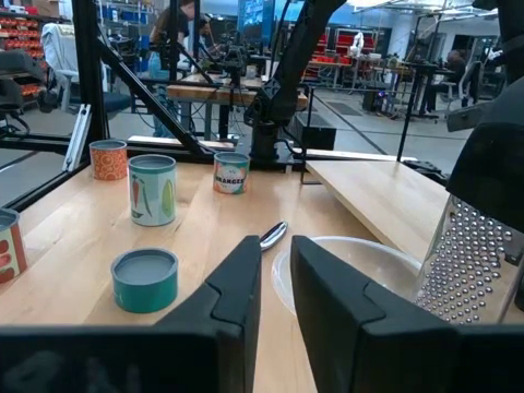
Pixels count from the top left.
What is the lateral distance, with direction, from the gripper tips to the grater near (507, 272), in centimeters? 11.7 centimeters to the right.
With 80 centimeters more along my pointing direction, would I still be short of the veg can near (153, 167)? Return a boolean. False
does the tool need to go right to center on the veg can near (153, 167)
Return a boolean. False
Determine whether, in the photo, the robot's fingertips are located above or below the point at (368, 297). Above.
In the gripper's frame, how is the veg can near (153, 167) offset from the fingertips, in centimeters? 14.0 centimeters to the left, 8.2 centimeters down, 38.4 centimeters forward.
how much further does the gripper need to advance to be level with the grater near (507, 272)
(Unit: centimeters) 5.0 centimeters.
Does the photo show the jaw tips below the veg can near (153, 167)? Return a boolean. True.
